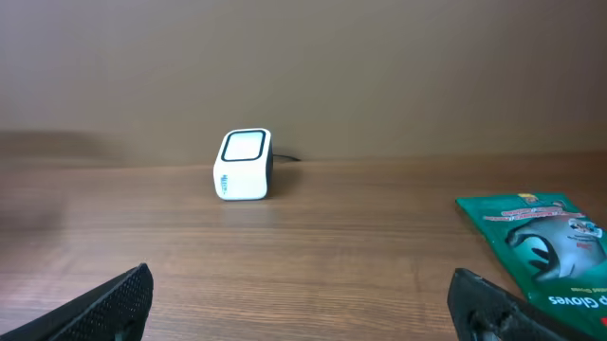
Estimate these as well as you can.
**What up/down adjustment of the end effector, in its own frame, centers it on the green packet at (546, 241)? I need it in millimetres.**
144 down

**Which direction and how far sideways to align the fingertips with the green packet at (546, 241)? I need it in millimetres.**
275 right

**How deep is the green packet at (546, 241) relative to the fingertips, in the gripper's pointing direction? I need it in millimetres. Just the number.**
208

